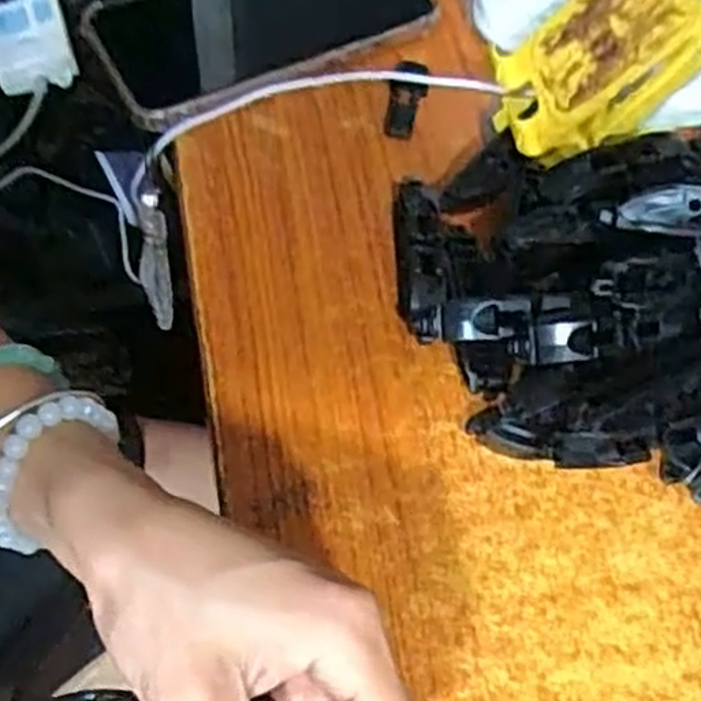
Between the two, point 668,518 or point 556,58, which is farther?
point 556,58

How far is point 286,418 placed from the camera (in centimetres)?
39.0

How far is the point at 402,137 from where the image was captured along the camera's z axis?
0.475 metres

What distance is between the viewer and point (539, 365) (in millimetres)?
376

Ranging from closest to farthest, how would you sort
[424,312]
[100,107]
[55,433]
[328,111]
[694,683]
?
1. [55,433]
2. [694,683]
3. [424,312]
4. [328,111]
5. [100,107]

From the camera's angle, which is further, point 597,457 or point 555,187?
point 555,187

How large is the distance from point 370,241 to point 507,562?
16.1 centimetres

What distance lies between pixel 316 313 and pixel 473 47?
0.180 meters

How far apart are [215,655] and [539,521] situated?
187 millimetres

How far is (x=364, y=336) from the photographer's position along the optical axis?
414 millimetres

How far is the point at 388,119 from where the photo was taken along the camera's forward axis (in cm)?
48.0

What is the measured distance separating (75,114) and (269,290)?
1.827 feet

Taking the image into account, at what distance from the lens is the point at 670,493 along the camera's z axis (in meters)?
0.391

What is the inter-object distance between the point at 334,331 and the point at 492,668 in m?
0.156

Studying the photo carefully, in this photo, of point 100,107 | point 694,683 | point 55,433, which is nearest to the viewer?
point 55,433

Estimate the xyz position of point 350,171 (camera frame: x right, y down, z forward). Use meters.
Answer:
(-0.001, -0.085, 0.458)

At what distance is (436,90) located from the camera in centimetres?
48.5

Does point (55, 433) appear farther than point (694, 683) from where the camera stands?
No

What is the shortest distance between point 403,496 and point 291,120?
0.199 m

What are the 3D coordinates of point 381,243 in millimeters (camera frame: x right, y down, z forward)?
(14, -49, 439)

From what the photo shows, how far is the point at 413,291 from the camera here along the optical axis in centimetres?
41.5

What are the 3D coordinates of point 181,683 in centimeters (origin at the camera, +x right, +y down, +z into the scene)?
(-4.2, 8.3, 22.6)

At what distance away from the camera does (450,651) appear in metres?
0.347
